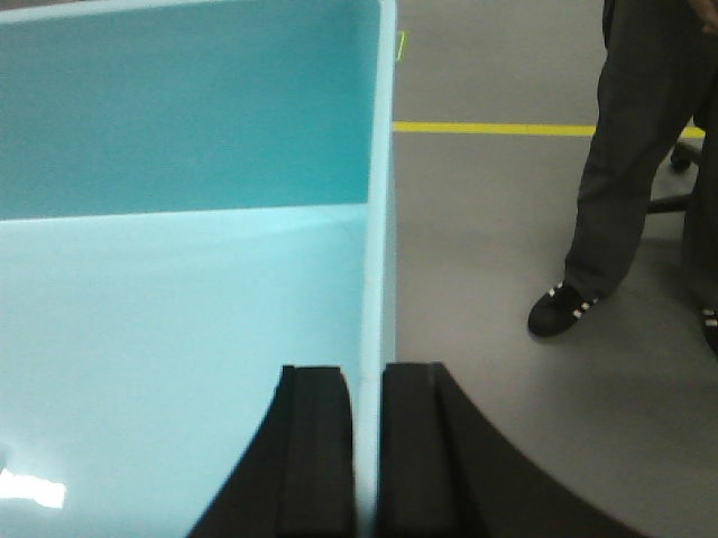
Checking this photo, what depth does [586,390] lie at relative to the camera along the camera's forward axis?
1246mm

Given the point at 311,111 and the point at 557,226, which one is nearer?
the point at 311,111

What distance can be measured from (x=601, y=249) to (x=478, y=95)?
981 millimetres

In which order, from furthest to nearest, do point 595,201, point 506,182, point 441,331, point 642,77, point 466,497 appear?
1. point 506,182
2. point 441,331
3. point 595,201
4. point 642,77
5. point 466,497

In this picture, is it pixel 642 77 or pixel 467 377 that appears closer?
pixel 642 77

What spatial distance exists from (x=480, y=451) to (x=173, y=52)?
7.11 inches

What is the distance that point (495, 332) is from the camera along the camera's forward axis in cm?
136.0

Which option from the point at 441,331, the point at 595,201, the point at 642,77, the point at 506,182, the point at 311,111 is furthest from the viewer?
the point at 506,182

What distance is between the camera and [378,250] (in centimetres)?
14.6

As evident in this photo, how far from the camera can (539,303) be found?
1.34 m

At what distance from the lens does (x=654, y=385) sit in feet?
4.08

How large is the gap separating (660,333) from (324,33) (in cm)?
137.0

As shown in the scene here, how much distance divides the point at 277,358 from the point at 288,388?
118 millimetres

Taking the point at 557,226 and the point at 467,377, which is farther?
the point at 557,226

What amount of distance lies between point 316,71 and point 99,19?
83mm

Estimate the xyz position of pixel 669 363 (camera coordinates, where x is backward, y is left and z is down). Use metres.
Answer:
(-1.272, -0.706, 0.258)

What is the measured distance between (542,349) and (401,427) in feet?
4.25

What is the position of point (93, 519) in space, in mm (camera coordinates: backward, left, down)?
(-208, 98, 100)

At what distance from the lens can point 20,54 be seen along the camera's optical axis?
21.2cm

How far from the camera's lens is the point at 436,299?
1445 mm

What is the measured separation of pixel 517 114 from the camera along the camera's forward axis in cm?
189.9

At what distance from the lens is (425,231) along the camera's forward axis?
1602 mm

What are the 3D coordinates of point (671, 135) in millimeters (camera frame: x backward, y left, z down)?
(-985, -551, -204)
